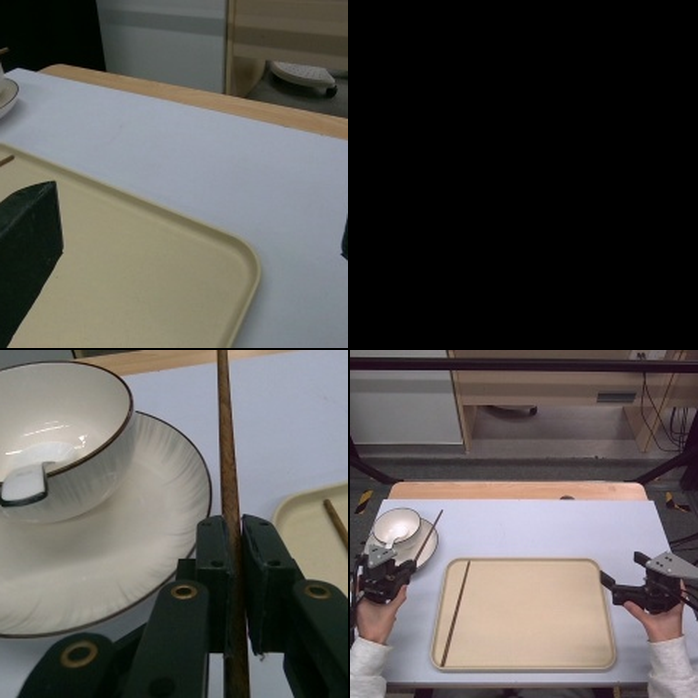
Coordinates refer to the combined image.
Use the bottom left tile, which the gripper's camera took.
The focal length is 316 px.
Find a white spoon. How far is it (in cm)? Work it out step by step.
Location: (26, 484)
Opposite edges: (2, 484), (47, 484)
Span in pixels = 47 - 2 = 45 px
Actual span ≈ 1.9 cm
Depth = focal length * actual span / span in pixels = 316 * 1.9 / 45 = 13.3 cm
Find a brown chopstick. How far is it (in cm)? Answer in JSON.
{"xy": [225, 437], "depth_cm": 11.4}
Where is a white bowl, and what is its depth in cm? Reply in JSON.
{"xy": [23, 423], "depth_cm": 21.3}
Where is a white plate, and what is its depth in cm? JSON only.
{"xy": [74, 568], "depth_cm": 19.4}
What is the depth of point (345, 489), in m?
0.230
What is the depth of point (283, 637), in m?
0.079
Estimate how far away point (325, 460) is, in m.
0.260
